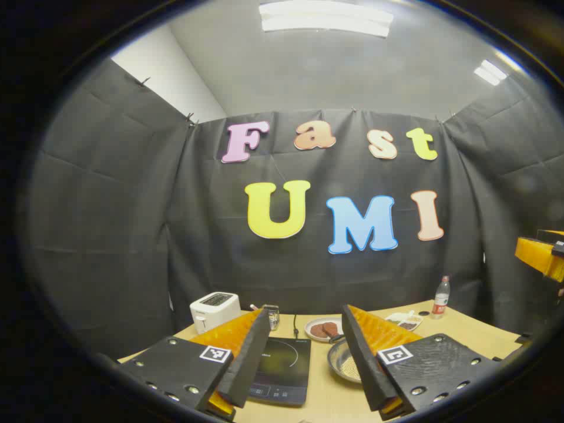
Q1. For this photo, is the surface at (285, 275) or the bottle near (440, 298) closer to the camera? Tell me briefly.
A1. The bottle near (440, 298) is in front.

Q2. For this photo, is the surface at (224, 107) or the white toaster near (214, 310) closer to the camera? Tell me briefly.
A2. The white toaster near (214, 310) is in front.

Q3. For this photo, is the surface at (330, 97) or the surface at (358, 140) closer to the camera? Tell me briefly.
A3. The surface at (358, 140) is in front.

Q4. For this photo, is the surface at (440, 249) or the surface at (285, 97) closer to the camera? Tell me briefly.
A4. The surface at (440, 249) is in front.

